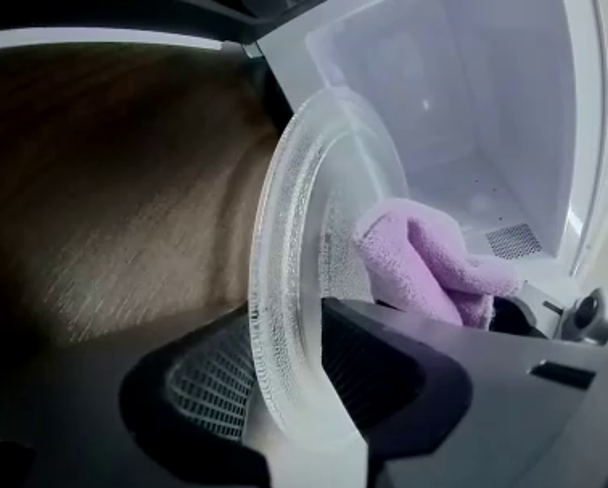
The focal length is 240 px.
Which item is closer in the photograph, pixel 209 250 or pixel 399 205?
pixel 209 250

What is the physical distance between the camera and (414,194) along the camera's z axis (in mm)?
392

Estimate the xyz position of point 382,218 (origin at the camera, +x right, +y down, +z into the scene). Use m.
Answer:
(0.038, -0.011, 0.115)

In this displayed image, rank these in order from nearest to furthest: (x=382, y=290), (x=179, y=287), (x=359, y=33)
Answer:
(x=179, y=287) → (x=382, y=290) → (x=359, y=33)

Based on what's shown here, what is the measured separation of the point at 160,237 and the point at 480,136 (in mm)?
473

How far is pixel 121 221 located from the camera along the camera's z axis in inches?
2.62

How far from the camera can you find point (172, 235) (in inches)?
3.38

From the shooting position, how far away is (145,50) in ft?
0.228

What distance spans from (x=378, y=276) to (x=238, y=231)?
7.2 centimetres

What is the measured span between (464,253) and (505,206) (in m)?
0.249

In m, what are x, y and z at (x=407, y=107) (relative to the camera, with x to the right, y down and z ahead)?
(0.185, -0.227, 0.358)

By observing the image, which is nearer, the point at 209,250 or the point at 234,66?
the point at 209,250

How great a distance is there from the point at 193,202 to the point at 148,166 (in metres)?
0.025

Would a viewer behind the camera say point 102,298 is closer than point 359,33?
Yes

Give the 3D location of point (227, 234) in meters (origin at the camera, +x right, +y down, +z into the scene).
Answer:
(-0.036, -0.004, 0.114)

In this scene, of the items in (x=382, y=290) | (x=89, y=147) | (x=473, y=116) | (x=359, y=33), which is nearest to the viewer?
(x=89, y=147)

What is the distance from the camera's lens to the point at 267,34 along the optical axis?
0.115 m

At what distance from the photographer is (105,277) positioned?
0.061 metres

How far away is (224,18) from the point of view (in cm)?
7.0

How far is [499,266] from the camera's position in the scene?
0.117 metres

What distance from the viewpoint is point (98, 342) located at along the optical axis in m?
0.058

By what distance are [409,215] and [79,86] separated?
0.499 feet

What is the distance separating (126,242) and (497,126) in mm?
449
